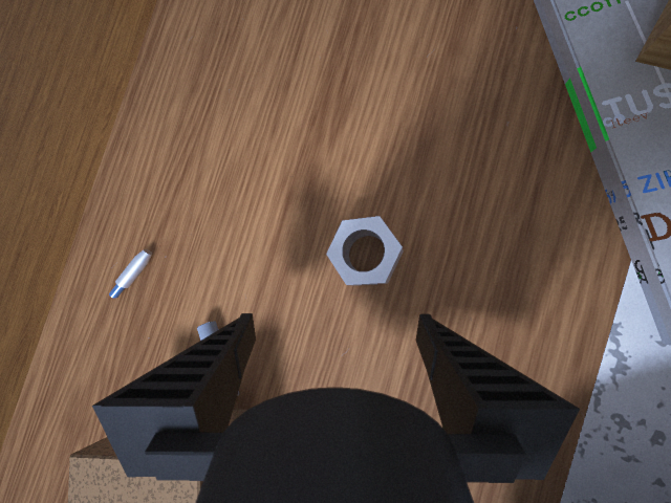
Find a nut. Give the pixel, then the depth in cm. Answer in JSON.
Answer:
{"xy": [350, 237], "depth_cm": 14.6}

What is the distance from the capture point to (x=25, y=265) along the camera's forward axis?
48.97 inches

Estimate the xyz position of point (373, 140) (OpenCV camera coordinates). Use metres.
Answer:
(0.022, -0.063, 0.163)

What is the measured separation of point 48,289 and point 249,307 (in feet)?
5.028

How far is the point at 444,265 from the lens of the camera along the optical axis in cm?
14.4

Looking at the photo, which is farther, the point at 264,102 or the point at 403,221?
the point at 264,102

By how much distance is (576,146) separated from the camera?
0.136 m

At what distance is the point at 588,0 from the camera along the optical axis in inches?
5.21

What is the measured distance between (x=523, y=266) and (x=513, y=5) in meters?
0.139

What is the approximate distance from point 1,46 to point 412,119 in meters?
2.460

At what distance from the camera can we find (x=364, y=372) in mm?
147

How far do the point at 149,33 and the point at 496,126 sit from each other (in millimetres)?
259

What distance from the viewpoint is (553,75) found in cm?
14.3

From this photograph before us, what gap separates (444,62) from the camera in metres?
0.158

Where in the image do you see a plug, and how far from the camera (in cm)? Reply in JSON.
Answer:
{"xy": [131, 272], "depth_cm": 18.5}

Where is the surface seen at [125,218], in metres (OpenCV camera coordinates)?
(-0.148, -0.023, 0.202)

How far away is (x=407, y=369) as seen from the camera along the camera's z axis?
14.2cm

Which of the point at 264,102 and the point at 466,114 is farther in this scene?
the point at 264,102

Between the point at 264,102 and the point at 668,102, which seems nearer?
the point at 668,102
